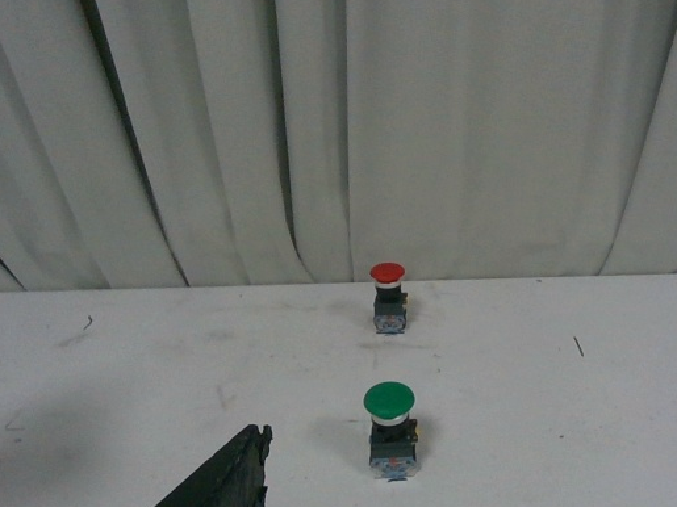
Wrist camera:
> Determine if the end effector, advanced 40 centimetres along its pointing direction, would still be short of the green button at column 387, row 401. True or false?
False.
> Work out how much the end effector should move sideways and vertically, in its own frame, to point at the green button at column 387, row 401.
Left 3.1 centimetres, down 18.3 centimetres.
